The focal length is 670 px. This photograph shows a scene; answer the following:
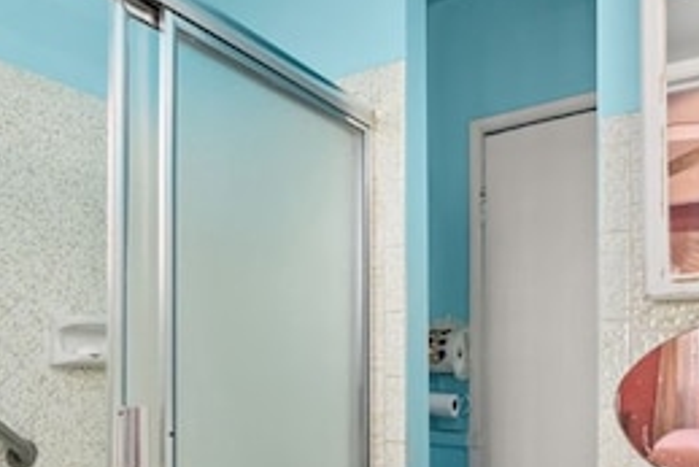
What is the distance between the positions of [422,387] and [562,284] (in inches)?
35.9

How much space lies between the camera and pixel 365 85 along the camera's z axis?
5.96 ft

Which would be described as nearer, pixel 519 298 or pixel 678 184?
pixel 678 184

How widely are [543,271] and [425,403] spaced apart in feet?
3.08

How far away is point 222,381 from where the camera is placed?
130cm

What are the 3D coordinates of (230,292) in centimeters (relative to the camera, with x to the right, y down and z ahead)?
(-25, 13, 135)

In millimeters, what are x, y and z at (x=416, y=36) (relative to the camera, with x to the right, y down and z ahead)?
(167, -484, 1841)

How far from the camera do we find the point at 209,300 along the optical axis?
4.23 ft

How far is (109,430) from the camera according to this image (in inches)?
43.5

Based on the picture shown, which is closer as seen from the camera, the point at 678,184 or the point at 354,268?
the point at 678,184

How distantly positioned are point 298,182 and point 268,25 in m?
0.68

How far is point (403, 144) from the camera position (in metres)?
1.74

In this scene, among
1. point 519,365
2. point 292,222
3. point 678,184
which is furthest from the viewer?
point 519,365

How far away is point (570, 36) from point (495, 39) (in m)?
0.29

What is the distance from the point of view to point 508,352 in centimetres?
247

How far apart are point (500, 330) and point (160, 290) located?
1623 millimetres

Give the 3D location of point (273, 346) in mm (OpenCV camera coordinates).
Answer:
(-169, 258, 1433)

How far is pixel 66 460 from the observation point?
157 centimetres

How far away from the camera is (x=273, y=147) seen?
4.96 ft

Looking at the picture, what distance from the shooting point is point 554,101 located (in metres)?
2.51

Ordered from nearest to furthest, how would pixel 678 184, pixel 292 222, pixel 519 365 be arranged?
pixel 678 184 < pixel 292 222 < pixel 519 365

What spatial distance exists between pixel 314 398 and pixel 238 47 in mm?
775
